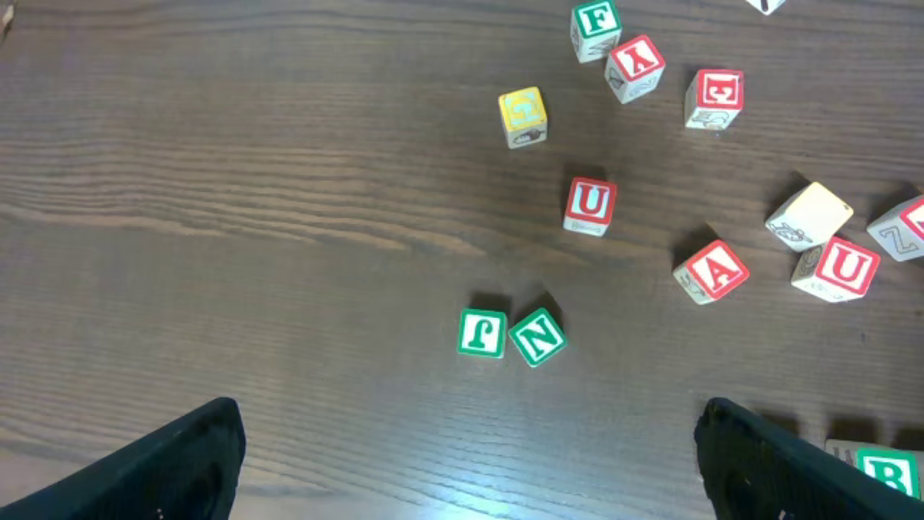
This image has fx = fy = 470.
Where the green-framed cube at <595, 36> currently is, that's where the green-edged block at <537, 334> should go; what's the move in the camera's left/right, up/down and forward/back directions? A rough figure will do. Right: 2 in, up: 8 in, forward: 2 in.
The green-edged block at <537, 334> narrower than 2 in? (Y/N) Y.
